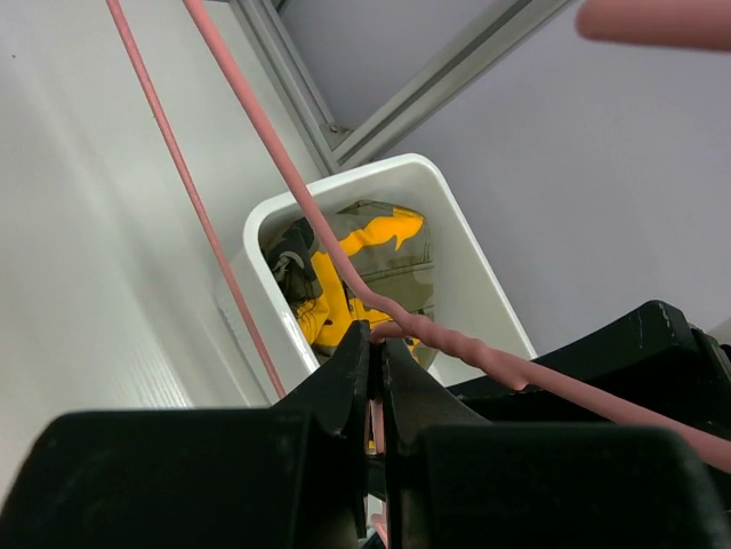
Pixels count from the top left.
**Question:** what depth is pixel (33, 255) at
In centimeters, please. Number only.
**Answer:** 40.1

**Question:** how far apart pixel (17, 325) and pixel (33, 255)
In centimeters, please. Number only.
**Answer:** 6.5

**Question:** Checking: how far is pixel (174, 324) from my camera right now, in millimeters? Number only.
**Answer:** 458

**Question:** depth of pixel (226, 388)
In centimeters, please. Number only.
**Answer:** 47.0

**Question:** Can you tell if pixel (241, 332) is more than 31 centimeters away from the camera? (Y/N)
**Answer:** Y

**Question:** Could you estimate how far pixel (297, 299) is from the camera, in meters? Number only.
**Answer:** 0.390

